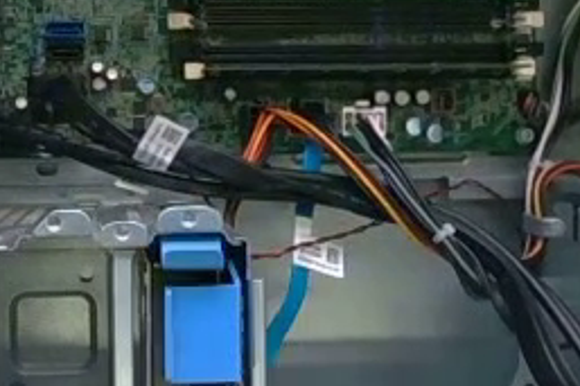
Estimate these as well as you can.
(1) Check whether the blue latch at x=204, y=283 measures more than 0.035 m from side to side. Reply YES or NO.
Solution: NO
(2) Please estimate the real-world length of the blue latch at x=204, y=283, taking its longest visible dimension. In m, please. Answer in a sentence.
Solution: The true length of the blue latch at x=204, y=283, not its pixel size, is 0.041 m.
